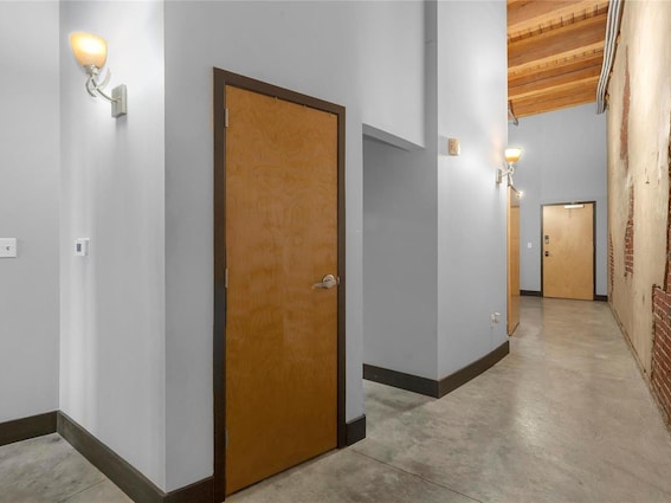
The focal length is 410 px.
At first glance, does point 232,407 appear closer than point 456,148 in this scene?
Yes

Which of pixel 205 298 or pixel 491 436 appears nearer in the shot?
pixel 205 298

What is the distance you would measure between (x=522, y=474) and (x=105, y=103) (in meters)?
3.04

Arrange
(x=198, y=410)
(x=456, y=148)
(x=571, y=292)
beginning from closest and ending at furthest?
(x=198, y=410), (x=456, y=148), (x=571, y=292)

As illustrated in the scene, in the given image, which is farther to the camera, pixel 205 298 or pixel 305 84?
pixel 305 84

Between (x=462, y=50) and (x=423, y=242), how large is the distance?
189 cm

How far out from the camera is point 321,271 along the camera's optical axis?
245 centimetres

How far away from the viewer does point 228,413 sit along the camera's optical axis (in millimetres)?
2005

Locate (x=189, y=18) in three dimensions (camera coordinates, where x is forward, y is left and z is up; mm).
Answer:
(1850, 665, 1064)

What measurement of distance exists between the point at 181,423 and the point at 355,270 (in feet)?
4.44

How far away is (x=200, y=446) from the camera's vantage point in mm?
1900

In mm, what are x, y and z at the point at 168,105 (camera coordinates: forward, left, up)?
(1781, 735, 641)

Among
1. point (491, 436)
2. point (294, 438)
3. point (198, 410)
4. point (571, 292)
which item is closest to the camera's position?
point (198, 410)

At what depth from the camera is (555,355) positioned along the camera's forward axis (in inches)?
187

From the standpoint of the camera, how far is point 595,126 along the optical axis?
29.5ft

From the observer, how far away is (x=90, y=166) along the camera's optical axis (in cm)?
234

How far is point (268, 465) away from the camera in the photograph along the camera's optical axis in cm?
217

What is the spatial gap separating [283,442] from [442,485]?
0.86 metres

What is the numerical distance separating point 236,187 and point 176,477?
1367 mm

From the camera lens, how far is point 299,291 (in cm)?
234

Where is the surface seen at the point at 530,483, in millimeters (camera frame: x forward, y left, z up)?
(2210, -1024, -1219)

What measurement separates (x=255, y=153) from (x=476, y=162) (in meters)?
2.69

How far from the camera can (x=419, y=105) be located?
343 centimetres
